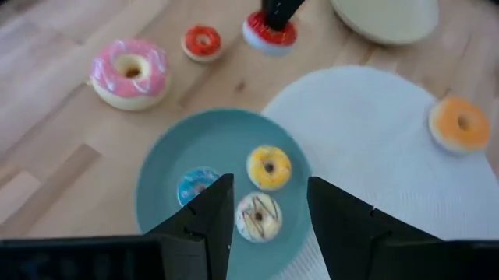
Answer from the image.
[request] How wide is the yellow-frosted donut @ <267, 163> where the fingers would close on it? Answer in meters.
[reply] Close to 0.05 m.
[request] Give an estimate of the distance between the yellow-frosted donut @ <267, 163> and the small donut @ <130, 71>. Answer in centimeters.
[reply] Just about 19 cm.
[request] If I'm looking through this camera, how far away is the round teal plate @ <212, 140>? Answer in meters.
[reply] Estimated at 0.30 m.
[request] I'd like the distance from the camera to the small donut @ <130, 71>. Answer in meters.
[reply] Around 0.29 m.
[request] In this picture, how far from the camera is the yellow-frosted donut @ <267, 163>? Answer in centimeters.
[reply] Roughly 28 cm from the viewpoint.
